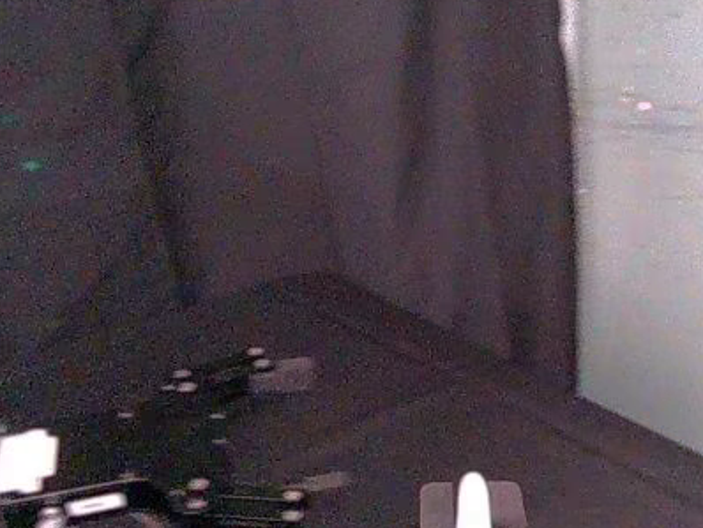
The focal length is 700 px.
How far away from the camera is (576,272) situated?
0.885 metres

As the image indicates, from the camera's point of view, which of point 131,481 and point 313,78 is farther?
point 313,78

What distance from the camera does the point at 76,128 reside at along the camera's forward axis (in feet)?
2.320

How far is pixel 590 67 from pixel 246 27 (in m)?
0.402

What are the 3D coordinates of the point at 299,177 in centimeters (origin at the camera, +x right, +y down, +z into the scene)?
(-6.0, -10.3, 83.4)

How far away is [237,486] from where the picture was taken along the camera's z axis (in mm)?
329

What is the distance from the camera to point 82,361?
72.9cm

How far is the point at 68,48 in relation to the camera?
682mm

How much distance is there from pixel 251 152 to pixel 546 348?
46.0 centimetres

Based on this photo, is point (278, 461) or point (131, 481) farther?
point (278, 461)

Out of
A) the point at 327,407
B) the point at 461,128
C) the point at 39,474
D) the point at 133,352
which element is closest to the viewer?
the point at 39,474

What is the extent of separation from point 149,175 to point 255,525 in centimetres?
51.4

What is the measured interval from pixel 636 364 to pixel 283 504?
681 millimetres

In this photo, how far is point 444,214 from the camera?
2.902 ft

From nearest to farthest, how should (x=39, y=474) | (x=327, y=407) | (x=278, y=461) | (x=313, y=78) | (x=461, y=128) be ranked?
(x=39, y=474) → (x=278, y=461) → (x=327, y=407) → (x=313, y=78) → (x=461, y=128)

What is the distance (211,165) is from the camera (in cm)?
78.7

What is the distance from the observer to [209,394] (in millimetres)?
373

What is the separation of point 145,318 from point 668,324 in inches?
24.07

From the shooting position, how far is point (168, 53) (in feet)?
2.391

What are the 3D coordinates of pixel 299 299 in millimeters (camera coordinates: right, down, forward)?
(-58, 40, 809)

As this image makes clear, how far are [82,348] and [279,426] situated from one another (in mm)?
291

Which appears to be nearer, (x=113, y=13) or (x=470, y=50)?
(x=113, y=13)

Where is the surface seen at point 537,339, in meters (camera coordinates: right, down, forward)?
(0.250, 0.102, 0.917)
